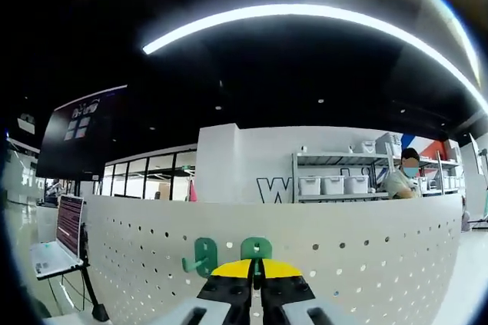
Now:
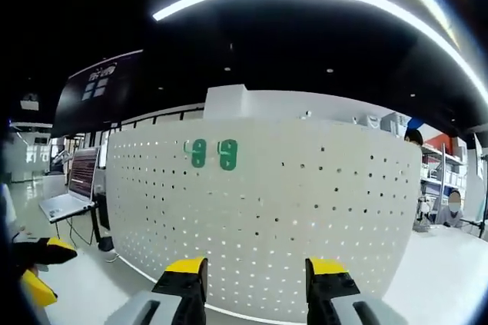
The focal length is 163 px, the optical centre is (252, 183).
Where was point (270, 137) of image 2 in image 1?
[324, 238]
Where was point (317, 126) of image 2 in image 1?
[383, 208]
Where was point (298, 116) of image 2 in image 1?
[293, 152]
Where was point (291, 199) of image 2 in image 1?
[347, 307]
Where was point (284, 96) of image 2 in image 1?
[277, 132]
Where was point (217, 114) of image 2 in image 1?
[209, 157]
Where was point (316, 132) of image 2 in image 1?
[382, 218]
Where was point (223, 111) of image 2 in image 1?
[216, 152]
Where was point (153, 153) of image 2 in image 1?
[136, 242]
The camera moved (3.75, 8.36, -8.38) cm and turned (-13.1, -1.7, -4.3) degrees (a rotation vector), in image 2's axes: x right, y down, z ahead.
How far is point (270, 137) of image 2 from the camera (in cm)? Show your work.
Same point in image 1: (324, 238)
Lens distortion: too large to triangulate
Estimated depth ≈ 21.3 cm
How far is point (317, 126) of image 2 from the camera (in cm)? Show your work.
Same point in image 1: (383, 208)
Lens distortion: too large to triangulate
Estimated depth ≈ 19.8 cm
